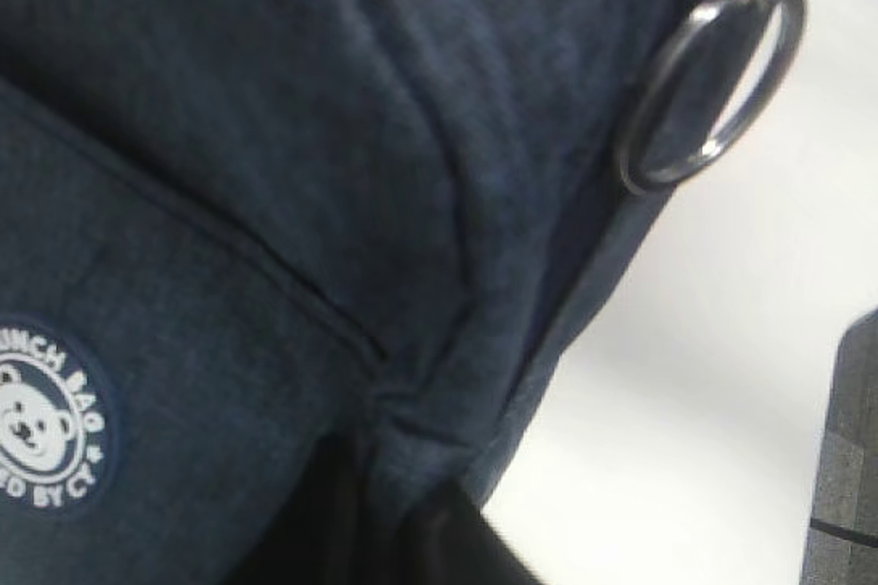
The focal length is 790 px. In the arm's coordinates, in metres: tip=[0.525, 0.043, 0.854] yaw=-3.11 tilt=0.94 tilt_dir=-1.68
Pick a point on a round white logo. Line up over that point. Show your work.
Round white logo: at (34, 416)
Going straight down, the gripper lands at: (377, 493)
Error right in the image: about -0.056 m
Error up in the image: about 0.015 m
Image right, in the arm's axes = (cos(yaw), sin(yaw)) = (cos(-3.11), sin(-3.11)) = (-1.000, -0.032)
Image up, in the arm's axes = (-sin(yaw), cos(yaw)) = (0.032, -1.000)
Move = error right * image right + error up * image up = -0.056 * (-1.000, -0.032) + 0.015 * (0.032, -1.000) = (0.056, -0.013) m
Target = tip + move = (0.525, 0.043) + (0.056, -0.013) = (0.581, 0.030) m
Distance to move = sqrt(0.056^2 + (-0.013)^2) = 0.057 m
Lined up to begin with (within 0.02 m)? 0.057 >= 0.02, so no
